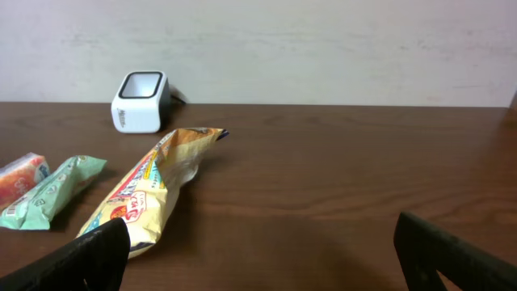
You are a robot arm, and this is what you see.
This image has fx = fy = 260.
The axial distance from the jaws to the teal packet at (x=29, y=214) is 0.155 metres.
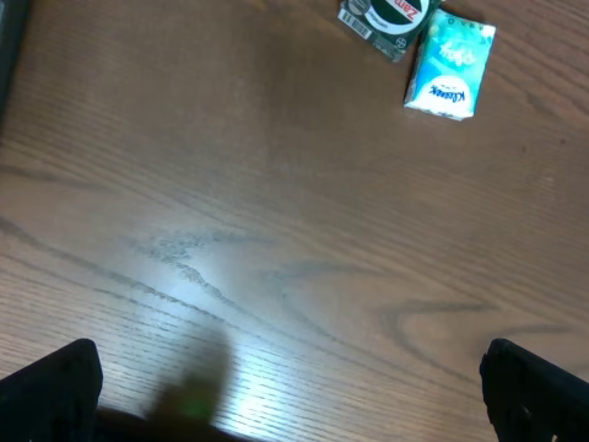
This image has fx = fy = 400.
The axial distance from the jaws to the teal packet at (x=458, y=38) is 0.274 metres.
